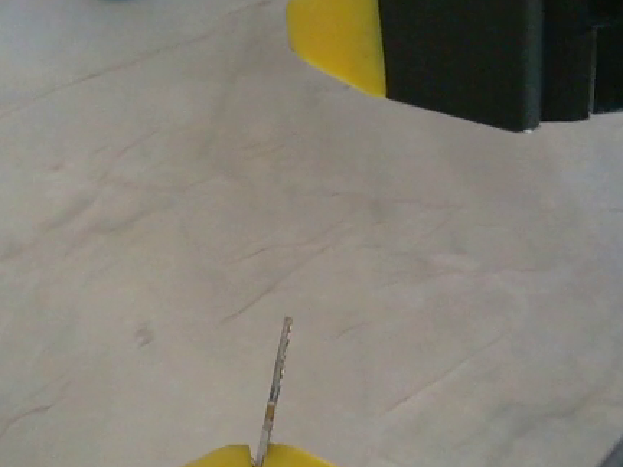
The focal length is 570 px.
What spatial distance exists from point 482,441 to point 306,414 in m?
0.104

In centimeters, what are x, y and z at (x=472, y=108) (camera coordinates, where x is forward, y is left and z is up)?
(13.7, -3.7, 2.9)

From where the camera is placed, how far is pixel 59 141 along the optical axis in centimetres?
18.2

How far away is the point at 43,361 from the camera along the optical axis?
0.524 feet

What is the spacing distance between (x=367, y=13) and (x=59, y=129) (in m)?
0.108

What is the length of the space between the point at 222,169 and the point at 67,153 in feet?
0.195

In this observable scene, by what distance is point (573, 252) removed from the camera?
365mm

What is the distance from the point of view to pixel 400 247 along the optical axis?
270mm

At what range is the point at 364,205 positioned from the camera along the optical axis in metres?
0.262

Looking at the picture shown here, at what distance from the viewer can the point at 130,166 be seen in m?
0.195

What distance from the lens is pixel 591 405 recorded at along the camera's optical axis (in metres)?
0.334

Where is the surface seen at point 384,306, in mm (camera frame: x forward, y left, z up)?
(253, -32, -32)

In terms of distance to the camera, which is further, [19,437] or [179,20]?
[179,20]

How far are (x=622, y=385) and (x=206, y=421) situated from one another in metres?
0.285

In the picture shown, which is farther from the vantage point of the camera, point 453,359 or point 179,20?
point 453,359

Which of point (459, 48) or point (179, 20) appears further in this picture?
point (179, 20)

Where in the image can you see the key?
(273, 388)

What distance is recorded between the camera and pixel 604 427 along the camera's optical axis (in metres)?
0.336
